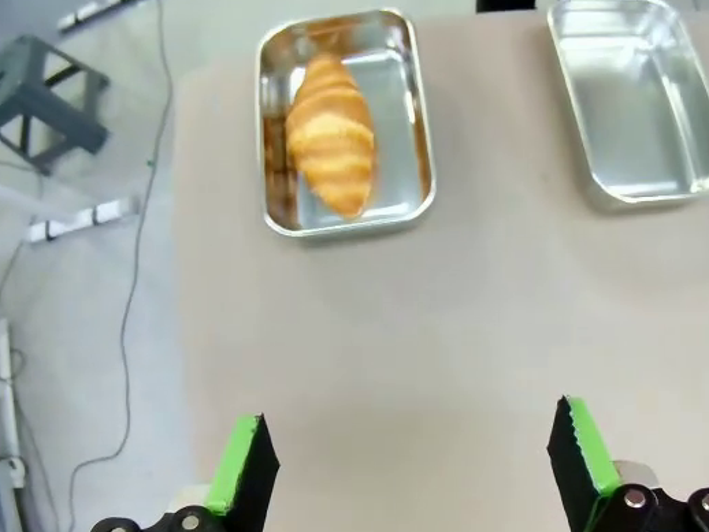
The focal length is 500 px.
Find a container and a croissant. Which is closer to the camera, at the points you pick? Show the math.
Container: at (375, 41), depth ≈ 39.3 cm
Croissant: at (329, 126), depth ≈ 33.9 cm
Compare the depths: 33.9 < 39.3
Answer: croissant
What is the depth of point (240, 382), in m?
0.39
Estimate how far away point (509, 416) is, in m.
0.36
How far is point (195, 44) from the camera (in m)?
1.52
